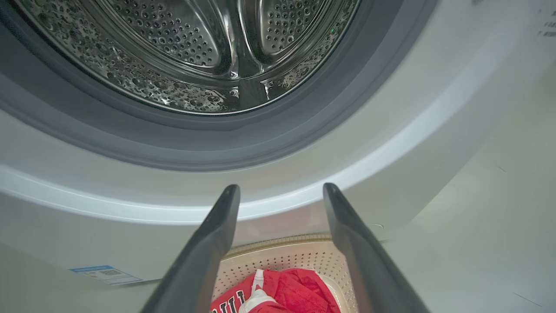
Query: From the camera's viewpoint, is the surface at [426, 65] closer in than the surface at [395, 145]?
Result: yes
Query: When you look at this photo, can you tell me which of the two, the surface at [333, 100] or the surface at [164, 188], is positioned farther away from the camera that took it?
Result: the surface at [164, 188]
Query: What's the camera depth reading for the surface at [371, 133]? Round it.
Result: 21 cm
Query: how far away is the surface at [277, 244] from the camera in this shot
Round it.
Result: 33 cm
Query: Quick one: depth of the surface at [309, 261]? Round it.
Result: 37 cm
